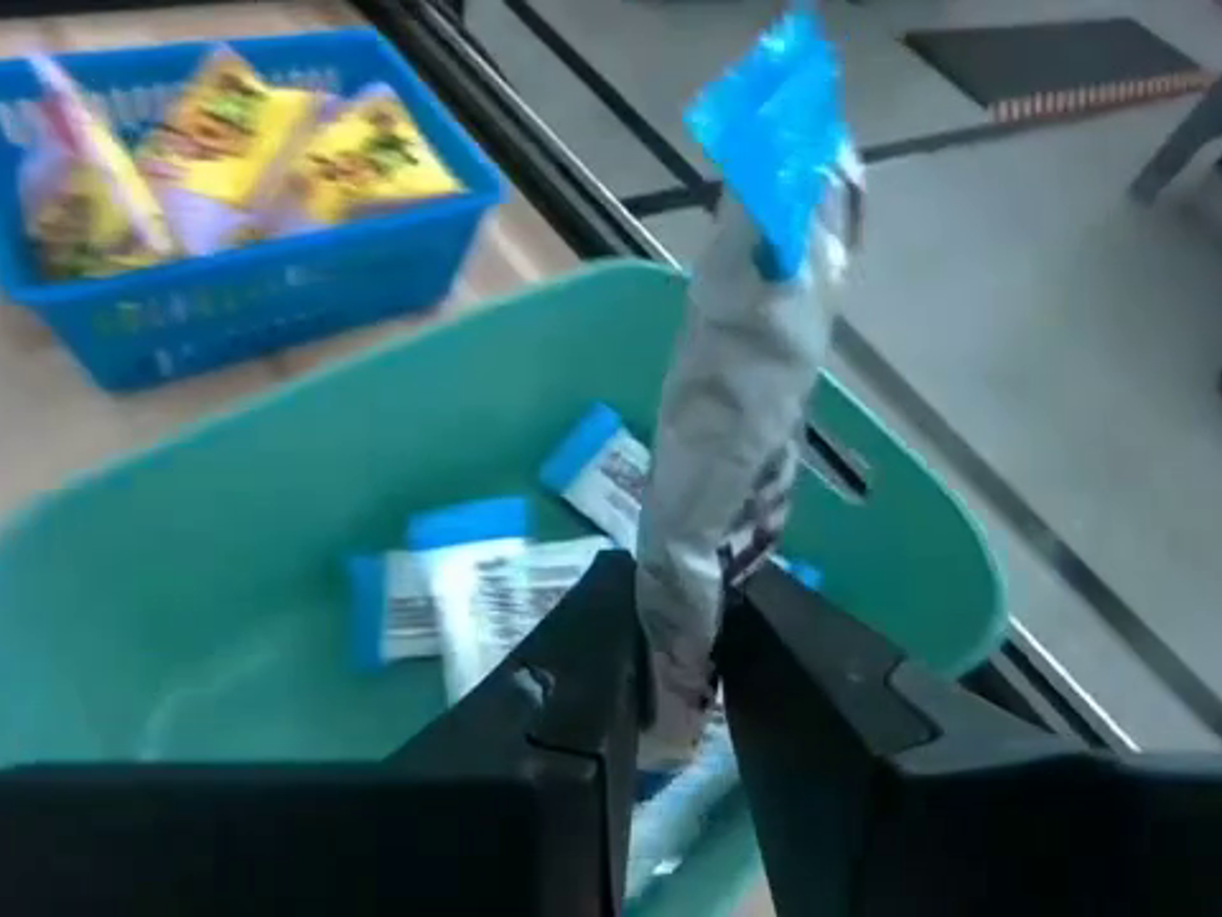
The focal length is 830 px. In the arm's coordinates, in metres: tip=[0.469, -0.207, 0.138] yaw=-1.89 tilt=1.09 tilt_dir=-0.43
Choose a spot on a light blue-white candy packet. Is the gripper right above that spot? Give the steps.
Light blue-white candy packet: at (737, 406)
Spot straight below the gripper: (696, 595)
Offset right in the image ≈ -0.008 m, after correcting for the viewing angle (in raw pixels, the point is right of the landing spot)
Offset up in the image ≈ -0.006 m, after correcting for the viewing angle (in raw pixels, the point is above the landing spot)
Image right, in the arm's axes = (cos(yaw), sin(yaw)) = (cos(-1.89), sin(-1.89)) = (-0.314, -0.949)
Image up, in the arm's axes = (-sin(yaw), cos(yaw)) = (0.949, -0.314)
Move = offset right · image right + offset up · image up = -0.008 · (-0.314, -0.949) + (-0.006) · (0.949, -0.314) = (-0.003, 0.009) m
New position = tip + move = (0.469, -0.207) + (-0.003, 0.009) = (0.466, -0.198) m
Distance to move = √((-0.003)² + 0.009²) = 0.009 m
Lined up (within 0.02 m)? 0.009 < 0.02, so yes
